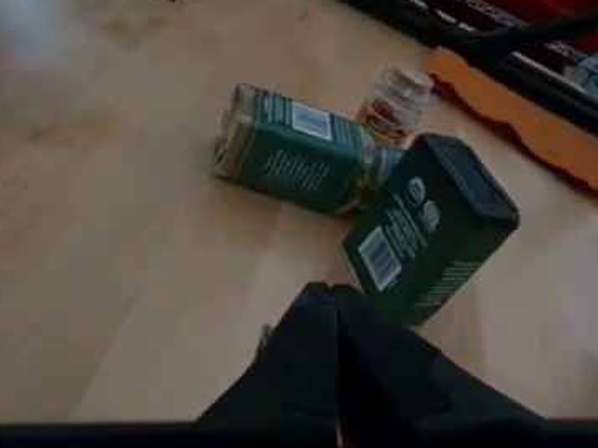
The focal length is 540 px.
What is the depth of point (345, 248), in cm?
29.8
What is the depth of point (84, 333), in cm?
20.2
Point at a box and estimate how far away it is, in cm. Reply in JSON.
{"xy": [438, 219], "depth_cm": 24.1}
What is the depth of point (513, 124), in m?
0.54
